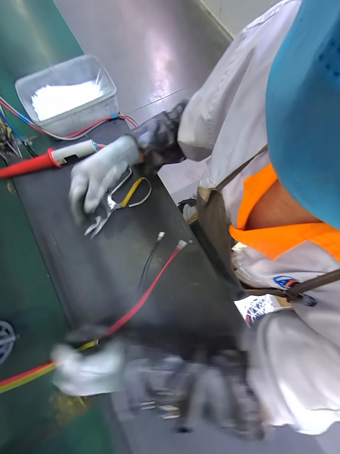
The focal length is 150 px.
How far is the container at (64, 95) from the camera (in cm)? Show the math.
Edges: (27, 115), (109, 75)
Real span ≈ 25.0 cm
Span in pixels = √((109 − 27)² + (115 − 75)²) = 91 px
Depth = focal length × real span / span in pixels = 150 × 25.0 / 91 = 41.2 cm
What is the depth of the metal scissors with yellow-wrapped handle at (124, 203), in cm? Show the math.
Edges: (146, 178), (90, 237)
Real span ≈ 20.7 cm
Span in pixels = √((146 − 90)² + (237 − 178)²) = 81 px
Depth = focal length × real span / span in pixels = 150 × 20.7 / 81 = 38.3 cm
